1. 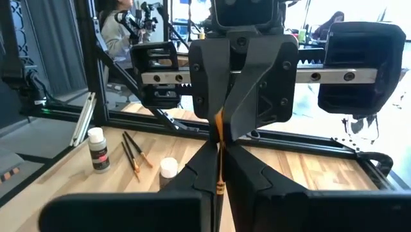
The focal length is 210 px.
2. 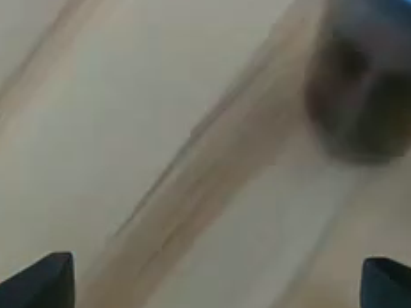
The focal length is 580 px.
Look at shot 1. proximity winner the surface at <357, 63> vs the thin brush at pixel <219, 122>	The thin brush at pixel <219, 122>.
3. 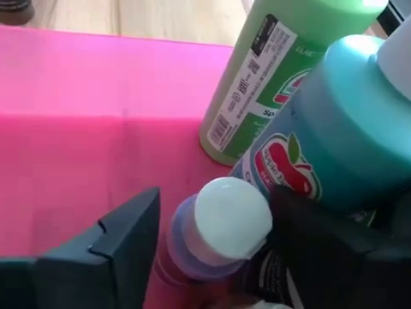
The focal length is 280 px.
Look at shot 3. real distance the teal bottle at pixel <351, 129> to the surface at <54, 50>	162 millimetres.
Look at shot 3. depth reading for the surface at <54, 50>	159 millimetres.
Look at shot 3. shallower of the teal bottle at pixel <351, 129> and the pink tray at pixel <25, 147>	The teal bottle.
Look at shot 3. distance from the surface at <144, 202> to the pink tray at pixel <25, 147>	142 millimetres.
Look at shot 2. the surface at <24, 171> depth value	165 millimetres.
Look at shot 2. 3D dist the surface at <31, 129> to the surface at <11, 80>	17 millimetres.
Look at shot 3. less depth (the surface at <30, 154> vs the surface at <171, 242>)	The surface at <171, 242>.
